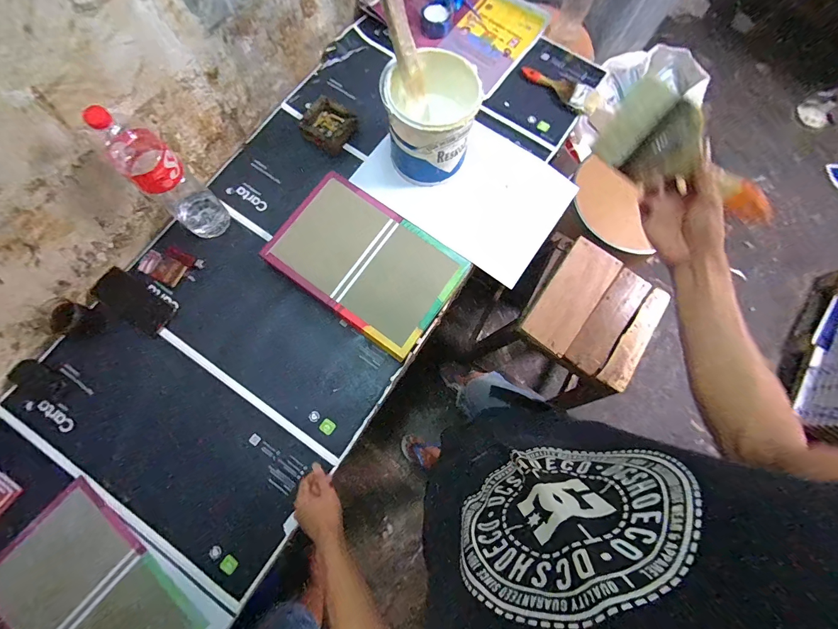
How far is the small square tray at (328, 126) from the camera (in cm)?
84.3
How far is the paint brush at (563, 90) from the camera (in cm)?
89.8
